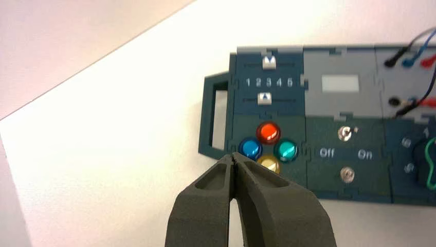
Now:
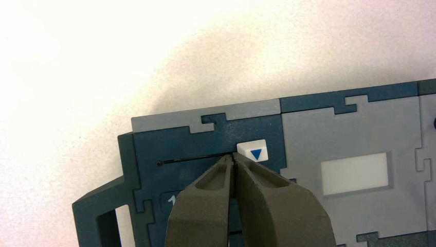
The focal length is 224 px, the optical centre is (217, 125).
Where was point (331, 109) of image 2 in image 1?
[328, 52]
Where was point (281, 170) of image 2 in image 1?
[300, 74]
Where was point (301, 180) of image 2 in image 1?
[310, 81]
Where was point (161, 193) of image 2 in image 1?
[243, 78]
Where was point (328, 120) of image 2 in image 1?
[326, 57]
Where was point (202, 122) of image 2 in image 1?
[267, 50]
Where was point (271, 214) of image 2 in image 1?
on the gripper
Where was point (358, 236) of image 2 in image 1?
[341, 113]
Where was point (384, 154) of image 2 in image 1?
[357, 76]
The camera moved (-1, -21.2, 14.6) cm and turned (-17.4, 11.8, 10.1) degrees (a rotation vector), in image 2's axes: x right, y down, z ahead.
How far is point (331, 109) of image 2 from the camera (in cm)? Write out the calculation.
Match in image 1: (328, 52)
Lens distortion: small
With the camera's turn undone = (328, 52) rotated by (17.4, -11.8, -10.1) degrees = (267, -42)
Disparity in y = -42 - 109 = -151 px
Pixels from centre = -42 - 125 = -167 px
Depth = (focal length * move down - pixels from centre * move ahead) / disparity = (224 * (-21.2) - (-167) * 14.6) / (-151) = (-4748.8 - (-2438.2)) / (-151) = -2310.6 / (-151) = 15.3 cm
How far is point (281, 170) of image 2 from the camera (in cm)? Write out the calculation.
Match in image 1: (300, 74)
Lens distortion: small
With the camera's turn undone = (300, 74) rotated by (17.4, -11.8, -10.1) degrees = (241, -12)
Disparity in y = -12 - 170 = -182 px
Pixels from centre = -12 - 125 = -137 px
Depth = (focal length * move down - pixels from centre * move ahead) / disparity = (224 * (-21.2) - (-137) * 14.6) / (-182) = (-4748.8 - (-2000.2)) / (-182) = -2748.6 / (-182) = 15.1 cm
